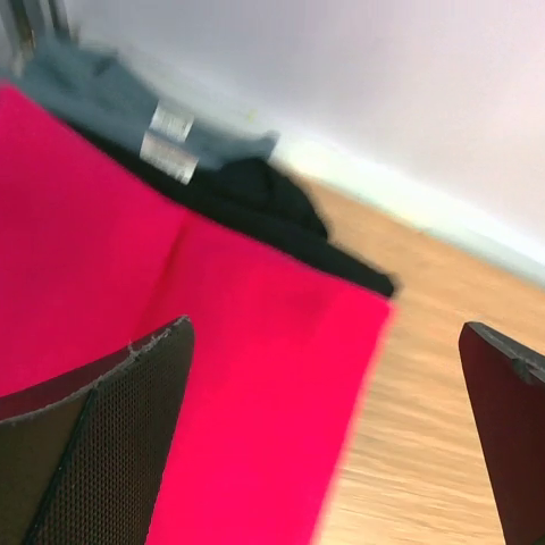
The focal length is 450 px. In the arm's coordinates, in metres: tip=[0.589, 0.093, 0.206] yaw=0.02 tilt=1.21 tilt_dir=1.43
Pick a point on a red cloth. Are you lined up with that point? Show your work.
Red cloth: pixel (91, 261)
Where the gripper would land if it went straight down: (251, 362)
Offset right in the image ≈ -0.084 m
Offset up in the image ≈ 0.045 m
Image right, in the arm's axes = (cos(yaw), sin(yaw)) = (cos(0.02), sin(0.02)) = (1.000, 0.020)
Image up, in the arm's axes = (-sin(yaw), cos(yaw)) = (-0.020, 1.000)
Move = offset right × image right + offset up × image up = -0.084 × (1.000, 0.020) + 0.045 × (-0.020, 1.000) = (-0.085, 0.043) m
New position = tip + move = (0.589, 0.093) + (-0.085, 0.043) = (0.504, 0.136) m
Length of the move = √((-0.085)² + 0.043²) = 0.095 m
Lined up (within 0.02 m)? 0.095 ≥ 0.02, so no
